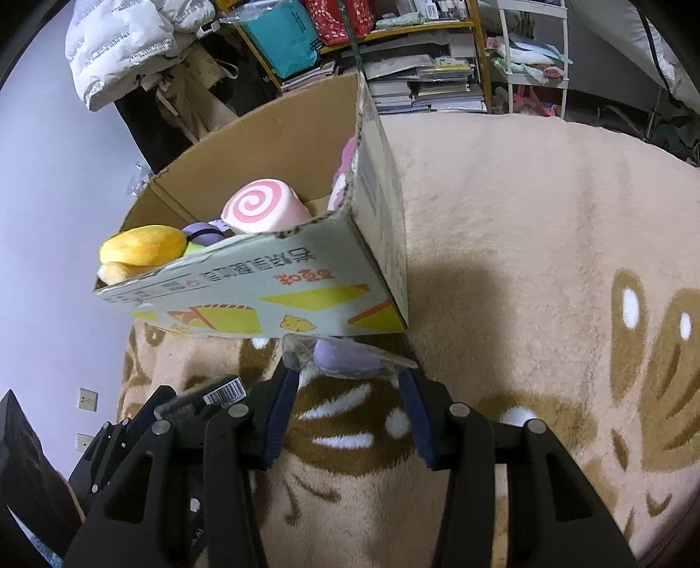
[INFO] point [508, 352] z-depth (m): 0.142
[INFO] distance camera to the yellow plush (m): 0.147
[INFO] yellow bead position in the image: Not in this picture
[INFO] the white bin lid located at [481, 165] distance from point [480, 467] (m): White bin lid not visible
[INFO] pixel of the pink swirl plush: [262, 209]
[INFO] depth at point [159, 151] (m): 0.648
